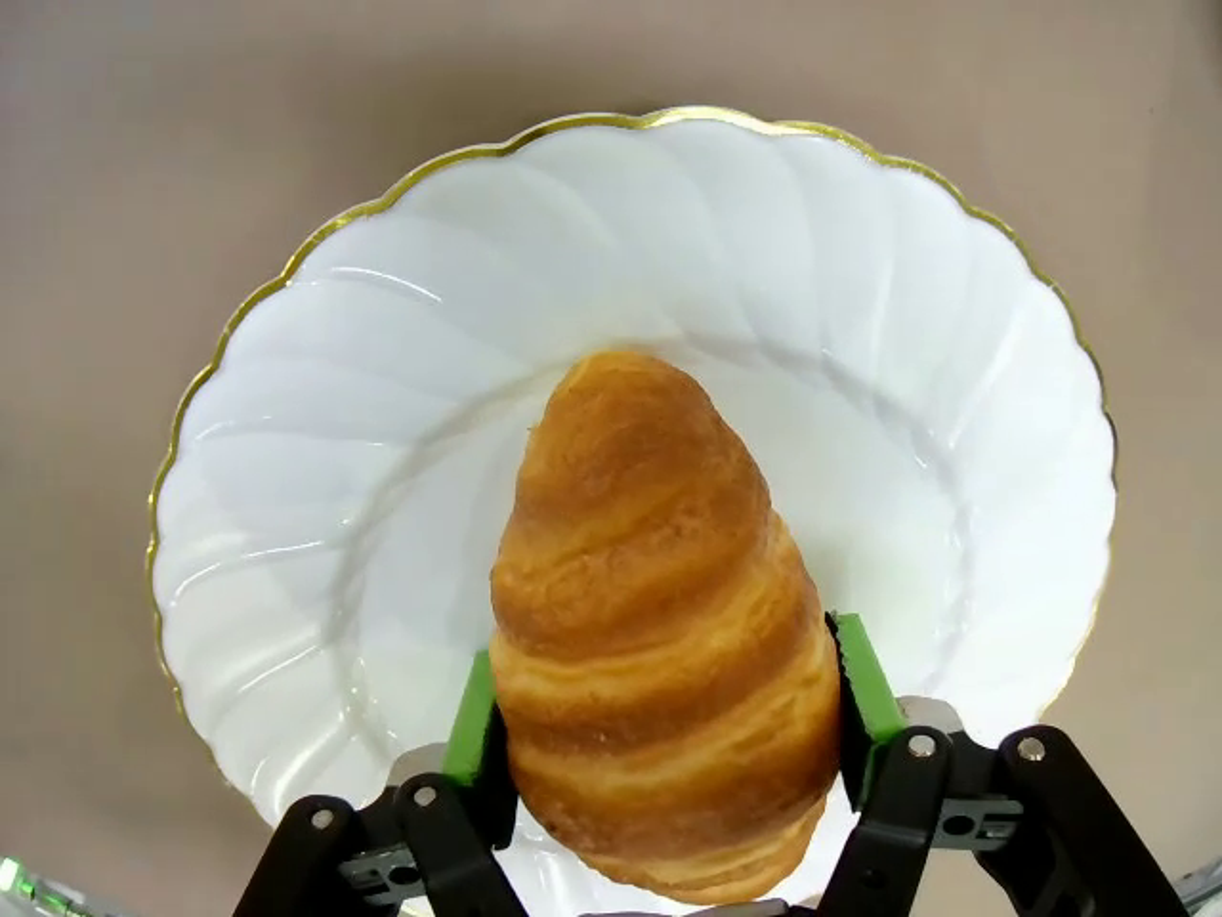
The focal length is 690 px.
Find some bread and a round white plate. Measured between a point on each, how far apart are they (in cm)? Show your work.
Bread: at (650, 633), depth ≈ 10.2 cm
Round white plate: at (384, 440), depth ≈ 11.6 cm
Offset in the image plane ≈ 5.4 cm
Depth offset = 11.6 − 10.2 = 1.4 cm
Straight-line distance = √(offset in the image plane² + depth offset²) = √(5.4² + 1.4²) = 5.6 cm
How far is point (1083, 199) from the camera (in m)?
0.119
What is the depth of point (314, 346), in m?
0.105
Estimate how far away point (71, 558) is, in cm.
13.1
